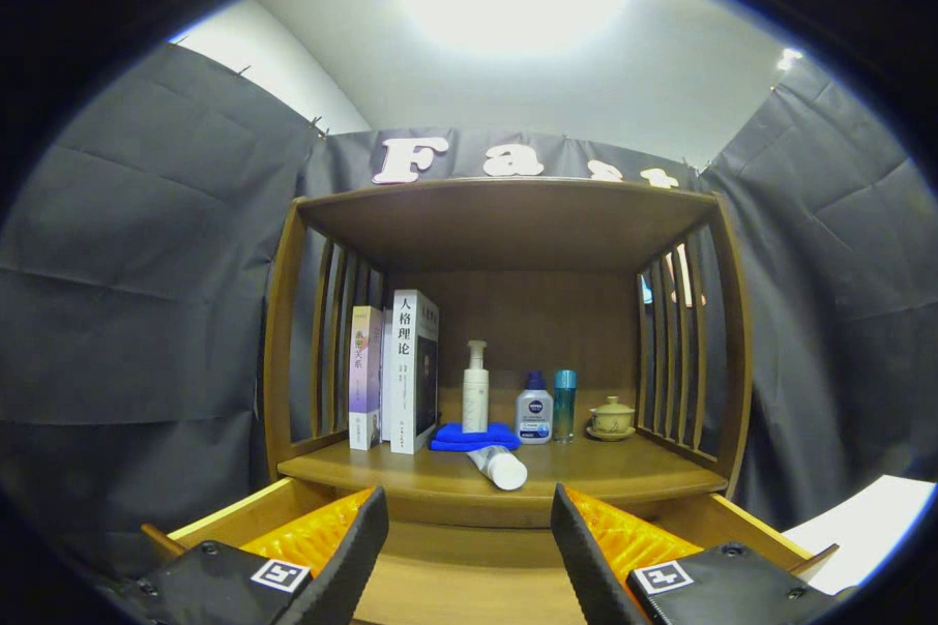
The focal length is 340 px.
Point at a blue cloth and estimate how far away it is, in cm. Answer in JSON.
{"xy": [464, 442], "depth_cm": 49.7}
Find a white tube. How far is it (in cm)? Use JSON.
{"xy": [500, 467], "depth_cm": 33.2}
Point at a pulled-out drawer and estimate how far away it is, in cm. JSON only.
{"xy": [471, 594], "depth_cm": 25.7}
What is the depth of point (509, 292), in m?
0.67
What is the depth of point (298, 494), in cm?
33.9
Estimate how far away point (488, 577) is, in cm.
28.9
